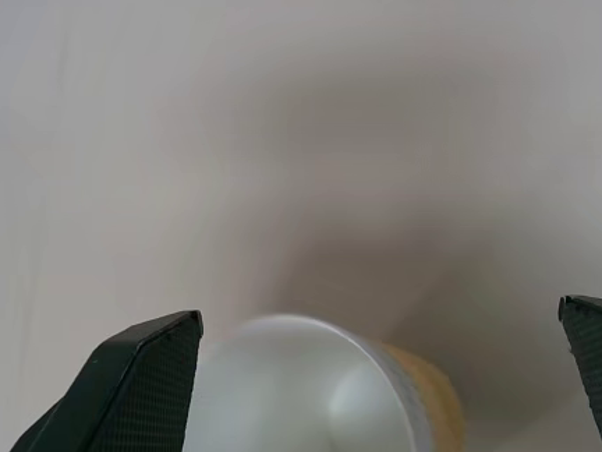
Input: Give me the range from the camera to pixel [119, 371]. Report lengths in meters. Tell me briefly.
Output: Approximately 0.071 meters.
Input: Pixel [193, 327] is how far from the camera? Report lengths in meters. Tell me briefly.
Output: 0.100 meters from the camera.
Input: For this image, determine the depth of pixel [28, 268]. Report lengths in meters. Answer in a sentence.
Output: That's 0.324 meters.
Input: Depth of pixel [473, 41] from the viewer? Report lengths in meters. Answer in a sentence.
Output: That's 0.210 meters.
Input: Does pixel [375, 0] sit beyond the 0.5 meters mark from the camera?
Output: Nope
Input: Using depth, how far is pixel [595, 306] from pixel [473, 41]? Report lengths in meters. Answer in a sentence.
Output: They're about 0.147 meters apart.
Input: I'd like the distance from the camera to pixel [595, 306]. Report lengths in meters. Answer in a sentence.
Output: I'd say 0.090 meters.
